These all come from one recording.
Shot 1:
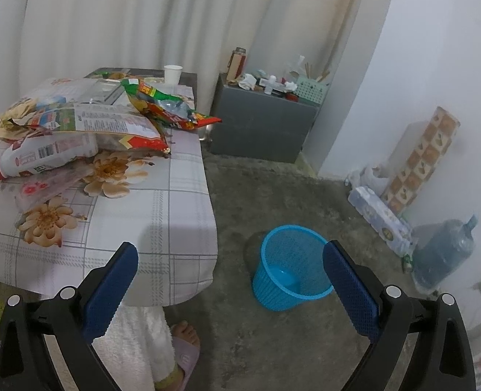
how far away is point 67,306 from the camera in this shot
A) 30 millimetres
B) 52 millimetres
B
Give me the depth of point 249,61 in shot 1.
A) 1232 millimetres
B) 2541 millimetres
A
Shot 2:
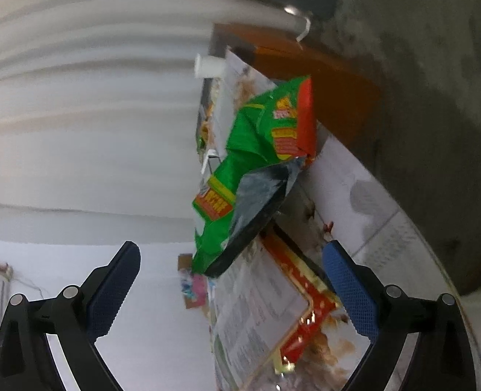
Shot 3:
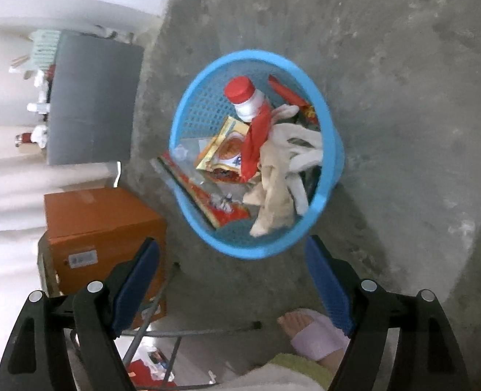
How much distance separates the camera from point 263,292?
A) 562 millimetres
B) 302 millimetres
A
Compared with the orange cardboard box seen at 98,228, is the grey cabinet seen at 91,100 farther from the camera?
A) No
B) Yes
B
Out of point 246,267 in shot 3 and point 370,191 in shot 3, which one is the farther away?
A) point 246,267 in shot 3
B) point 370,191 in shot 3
A
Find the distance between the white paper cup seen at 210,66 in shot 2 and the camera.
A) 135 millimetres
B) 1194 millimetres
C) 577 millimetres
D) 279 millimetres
C
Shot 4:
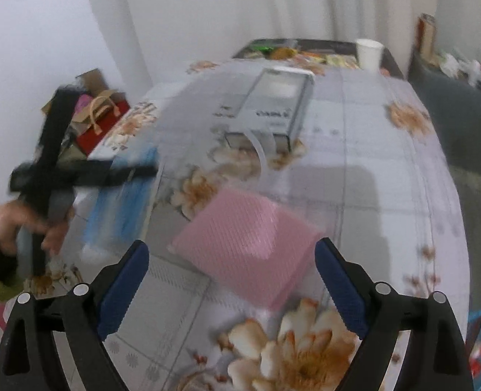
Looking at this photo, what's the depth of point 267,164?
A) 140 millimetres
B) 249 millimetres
B
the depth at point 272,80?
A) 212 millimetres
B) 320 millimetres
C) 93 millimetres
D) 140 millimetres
B
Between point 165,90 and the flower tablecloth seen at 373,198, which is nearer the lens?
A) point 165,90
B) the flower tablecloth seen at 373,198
B
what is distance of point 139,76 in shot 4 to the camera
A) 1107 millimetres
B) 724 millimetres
A
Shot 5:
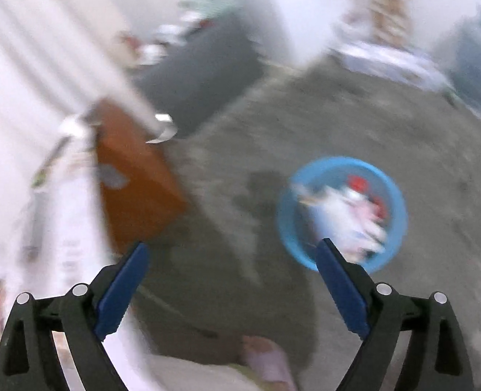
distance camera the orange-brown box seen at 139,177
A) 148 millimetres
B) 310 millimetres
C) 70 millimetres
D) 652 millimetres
D
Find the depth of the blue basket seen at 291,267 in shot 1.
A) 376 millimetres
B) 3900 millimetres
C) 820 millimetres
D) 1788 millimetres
C
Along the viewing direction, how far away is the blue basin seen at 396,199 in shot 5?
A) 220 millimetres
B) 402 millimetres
B
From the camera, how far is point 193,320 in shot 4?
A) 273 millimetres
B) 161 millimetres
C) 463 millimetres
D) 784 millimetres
B
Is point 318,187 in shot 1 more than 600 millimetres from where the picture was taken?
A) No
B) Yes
B
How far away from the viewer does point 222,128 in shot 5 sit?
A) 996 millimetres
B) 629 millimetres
A
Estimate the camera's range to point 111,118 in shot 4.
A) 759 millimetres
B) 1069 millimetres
B
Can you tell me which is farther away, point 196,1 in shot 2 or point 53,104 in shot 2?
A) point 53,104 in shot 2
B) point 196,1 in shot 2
A
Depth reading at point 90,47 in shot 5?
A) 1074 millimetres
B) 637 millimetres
B
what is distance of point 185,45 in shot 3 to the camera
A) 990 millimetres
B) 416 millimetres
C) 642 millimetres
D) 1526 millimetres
C
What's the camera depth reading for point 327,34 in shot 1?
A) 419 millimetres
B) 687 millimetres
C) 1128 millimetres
C
